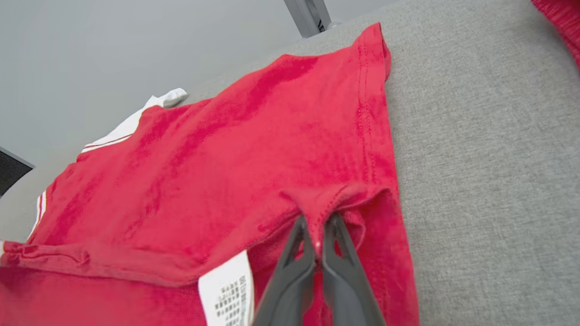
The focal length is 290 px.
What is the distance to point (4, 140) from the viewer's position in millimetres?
821

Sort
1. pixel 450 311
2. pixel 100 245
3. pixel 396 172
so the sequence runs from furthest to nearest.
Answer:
pixel 100 245
pixel 396 172
pixel 450 311

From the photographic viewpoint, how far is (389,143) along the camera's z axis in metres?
0.159

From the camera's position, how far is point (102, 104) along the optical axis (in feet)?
2.391

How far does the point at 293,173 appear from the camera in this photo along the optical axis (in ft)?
0.580

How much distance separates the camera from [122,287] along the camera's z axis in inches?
7.52

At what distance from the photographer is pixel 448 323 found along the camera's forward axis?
108 mm

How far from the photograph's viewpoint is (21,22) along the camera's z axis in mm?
569

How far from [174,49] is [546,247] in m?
0.669

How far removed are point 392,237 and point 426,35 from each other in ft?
0.565

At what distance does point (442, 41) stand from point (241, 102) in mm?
159

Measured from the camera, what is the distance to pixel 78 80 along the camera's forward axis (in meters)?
0.675

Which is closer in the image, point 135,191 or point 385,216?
point 385,216

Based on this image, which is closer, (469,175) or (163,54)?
(469,175)

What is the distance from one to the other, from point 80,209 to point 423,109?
313 mm

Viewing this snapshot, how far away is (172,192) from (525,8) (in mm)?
286

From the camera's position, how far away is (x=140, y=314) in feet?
0.572

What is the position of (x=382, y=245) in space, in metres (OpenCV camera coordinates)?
(0.042, 0.038, 0.127)

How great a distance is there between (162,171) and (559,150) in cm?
25.7

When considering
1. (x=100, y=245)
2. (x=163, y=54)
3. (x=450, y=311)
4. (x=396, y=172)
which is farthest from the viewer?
(x=163, y=54)

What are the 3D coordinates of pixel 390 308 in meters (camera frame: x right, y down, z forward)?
(0.042, 0.061, 0.117)

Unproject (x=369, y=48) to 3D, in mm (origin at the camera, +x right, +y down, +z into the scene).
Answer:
(56, -82, 205)

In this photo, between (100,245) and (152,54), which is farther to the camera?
(152,54)
